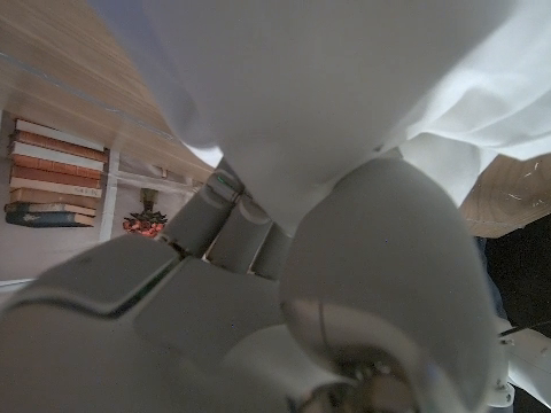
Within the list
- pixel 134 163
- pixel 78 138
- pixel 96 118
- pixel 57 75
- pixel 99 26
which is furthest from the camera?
pixel 134 163

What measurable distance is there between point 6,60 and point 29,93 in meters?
0.086

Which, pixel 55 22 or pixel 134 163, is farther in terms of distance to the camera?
pixel 134 163

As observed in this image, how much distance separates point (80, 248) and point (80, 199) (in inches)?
3.46

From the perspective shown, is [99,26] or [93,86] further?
[93,86]

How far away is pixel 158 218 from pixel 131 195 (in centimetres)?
7.8

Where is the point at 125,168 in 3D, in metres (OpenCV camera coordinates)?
(-0.319, -0.075, 0.577)

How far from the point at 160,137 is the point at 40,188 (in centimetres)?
26.1

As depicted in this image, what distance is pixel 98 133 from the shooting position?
1.460 ft

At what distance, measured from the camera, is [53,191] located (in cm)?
48.2

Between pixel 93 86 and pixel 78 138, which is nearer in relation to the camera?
pixel 93 86

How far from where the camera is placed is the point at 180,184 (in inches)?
26.73

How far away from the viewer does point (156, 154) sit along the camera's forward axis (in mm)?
495

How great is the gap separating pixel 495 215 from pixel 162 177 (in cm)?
67.5

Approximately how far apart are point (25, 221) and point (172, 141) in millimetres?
300

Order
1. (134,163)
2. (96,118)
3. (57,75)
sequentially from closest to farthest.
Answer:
(57,75)
(96,118)
(134,163)

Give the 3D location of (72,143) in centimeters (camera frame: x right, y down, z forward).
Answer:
(-36.9, -10.5, 50.2)

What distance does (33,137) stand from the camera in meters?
0.459

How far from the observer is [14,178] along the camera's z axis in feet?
1.457

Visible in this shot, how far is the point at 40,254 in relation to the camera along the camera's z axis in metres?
0.475

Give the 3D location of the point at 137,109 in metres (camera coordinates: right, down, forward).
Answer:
(-0.147, -0.096, 0.290)

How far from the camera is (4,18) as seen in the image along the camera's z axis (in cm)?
18.3

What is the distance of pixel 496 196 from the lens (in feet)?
0.964
